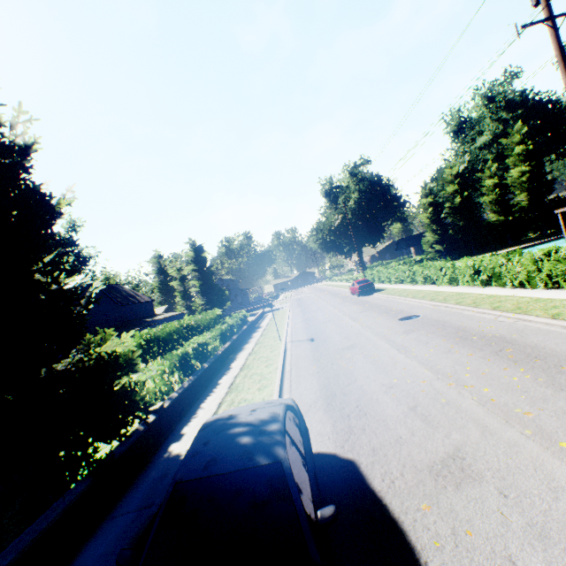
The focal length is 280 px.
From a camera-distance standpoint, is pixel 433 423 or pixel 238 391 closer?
pixel 433 423

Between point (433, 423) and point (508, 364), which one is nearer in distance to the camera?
point (433, 423)

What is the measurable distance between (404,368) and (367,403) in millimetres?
2185

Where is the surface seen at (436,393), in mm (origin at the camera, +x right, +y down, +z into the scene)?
(3590, 2597, 6621)

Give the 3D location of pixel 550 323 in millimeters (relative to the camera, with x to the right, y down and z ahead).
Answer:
(8323, 1252, 8805)

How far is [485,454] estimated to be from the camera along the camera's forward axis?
447 cm

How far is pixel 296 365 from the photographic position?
470 inches

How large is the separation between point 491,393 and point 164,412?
858 cm

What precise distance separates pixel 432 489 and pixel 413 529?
72 cm

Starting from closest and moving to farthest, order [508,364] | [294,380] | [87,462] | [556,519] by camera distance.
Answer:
[556,519]
[87,462]
[508,364]
[294,380]

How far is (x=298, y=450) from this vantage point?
381 cm

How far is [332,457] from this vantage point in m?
5.44

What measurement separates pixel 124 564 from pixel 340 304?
84.5 ft

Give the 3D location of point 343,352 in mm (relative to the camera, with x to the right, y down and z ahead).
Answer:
(2542, 2913, 11875)

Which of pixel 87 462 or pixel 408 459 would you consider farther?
pixel 87 462

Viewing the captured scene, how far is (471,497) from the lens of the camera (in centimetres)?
381

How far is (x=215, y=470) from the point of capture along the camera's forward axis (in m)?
3.25

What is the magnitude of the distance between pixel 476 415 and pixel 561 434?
122 cm

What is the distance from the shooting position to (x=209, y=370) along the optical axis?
1316 centimetres

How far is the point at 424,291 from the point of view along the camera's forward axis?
2089cm

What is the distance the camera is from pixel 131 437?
689 cm

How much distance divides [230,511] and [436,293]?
760 inches

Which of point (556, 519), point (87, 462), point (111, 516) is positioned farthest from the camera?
point (87, 462)
